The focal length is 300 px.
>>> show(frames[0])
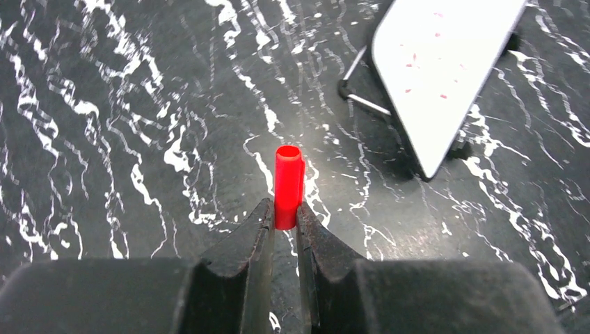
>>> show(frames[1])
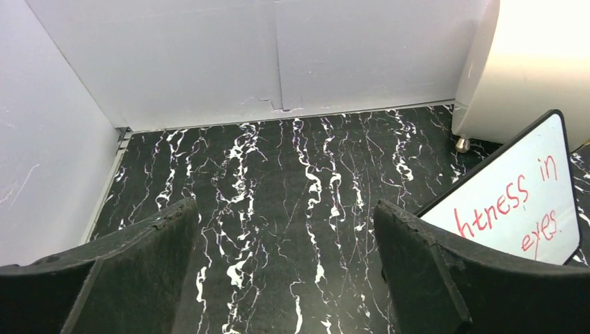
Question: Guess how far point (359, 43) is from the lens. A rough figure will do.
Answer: 23 inches

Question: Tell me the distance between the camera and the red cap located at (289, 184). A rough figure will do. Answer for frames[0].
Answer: 5 inches

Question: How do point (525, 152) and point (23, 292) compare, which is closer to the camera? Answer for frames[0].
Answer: Point (23, 292)

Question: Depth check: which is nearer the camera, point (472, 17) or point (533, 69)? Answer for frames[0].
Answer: Point (472, 17)

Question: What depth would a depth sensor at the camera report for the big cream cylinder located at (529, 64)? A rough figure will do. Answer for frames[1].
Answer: 16 inches

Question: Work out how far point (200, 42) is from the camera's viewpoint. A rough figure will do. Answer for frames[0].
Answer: 15 inches

